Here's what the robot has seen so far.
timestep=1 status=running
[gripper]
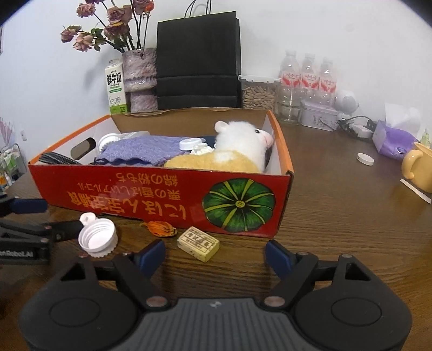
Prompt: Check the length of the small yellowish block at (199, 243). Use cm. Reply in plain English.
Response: Roughly 3.4 cm.

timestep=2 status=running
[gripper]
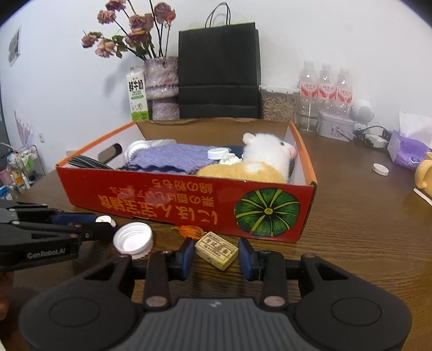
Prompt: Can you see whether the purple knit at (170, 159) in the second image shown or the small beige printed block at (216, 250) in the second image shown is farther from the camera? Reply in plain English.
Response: It would be the purple knit.

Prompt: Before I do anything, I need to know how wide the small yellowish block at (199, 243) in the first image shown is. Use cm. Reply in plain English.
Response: Around 2.3 cm, I'd say.

